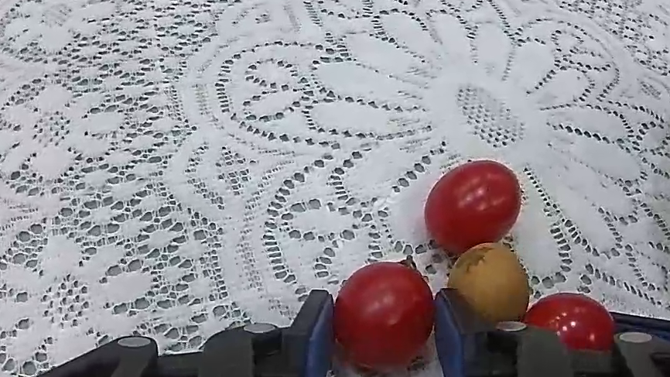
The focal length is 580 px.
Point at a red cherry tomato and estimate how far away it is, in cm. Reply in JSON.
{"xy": [384, 316], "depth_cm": 14.7}
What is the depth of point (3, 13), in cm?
22.4
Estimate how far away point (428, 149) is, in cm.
22.5
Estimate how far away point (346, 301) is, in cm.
15.2
